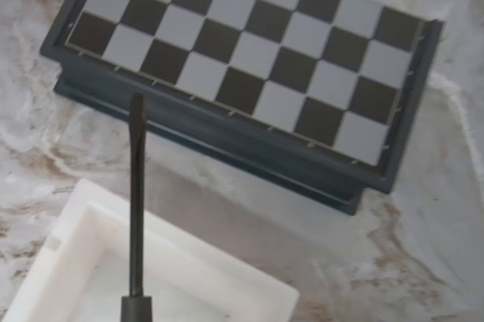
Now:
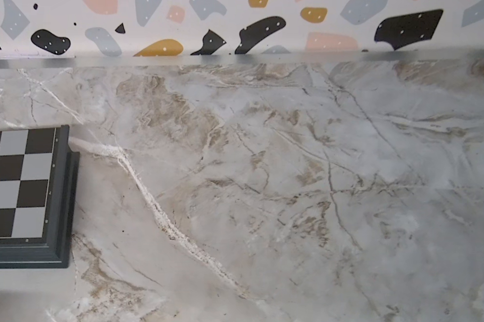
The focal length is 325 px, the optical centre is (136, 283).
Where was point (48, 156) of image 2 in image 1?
[405, 57]
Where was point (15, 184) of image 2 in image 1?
[351, 77]
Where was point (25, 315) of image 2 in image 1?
[285, 251]
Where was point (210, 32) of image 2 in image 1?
out of view
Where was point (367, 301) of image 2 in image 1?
out of view
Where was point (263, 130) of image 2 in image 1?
out of view
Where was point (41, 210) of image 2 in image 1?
[381, 128]
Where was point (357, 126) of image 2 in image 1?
out of view
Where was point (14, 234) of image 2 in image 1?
[337, 146]
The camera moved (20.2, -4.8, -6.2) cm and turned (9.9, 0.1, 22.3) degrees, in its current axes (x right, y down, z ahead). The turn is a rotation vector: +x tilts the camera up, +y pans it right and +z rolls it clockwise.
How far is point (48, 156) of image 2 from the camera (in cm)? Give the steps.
Match in image 1: (405, 57)
Lens distortion: small, but non-square pixels can throw off triangulation
Depth ~ 30.5 cm
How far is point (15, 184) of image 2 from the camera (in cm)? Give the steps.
Match in image 1: (351, 77)
Lens distortion: small, but non-square pixels can throw off triangulation
Depth ~ 30.0 cm
